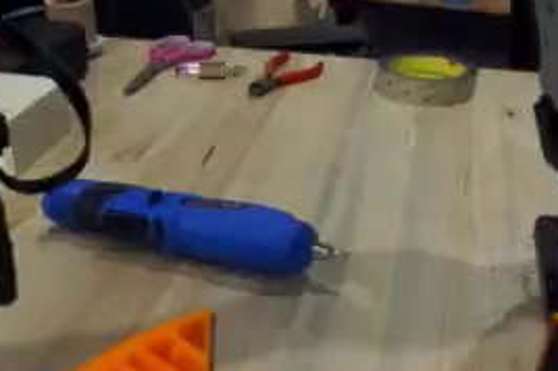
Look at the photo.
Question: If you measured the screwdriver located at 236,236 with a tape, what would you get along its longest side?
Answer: I'd say 0.22 metres.

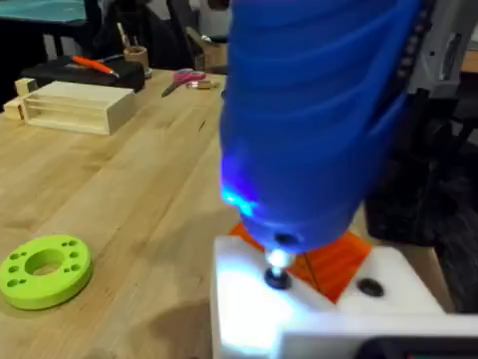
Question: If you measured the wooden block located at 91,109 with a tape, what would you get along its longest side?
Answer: I'd say 0.21 metres.

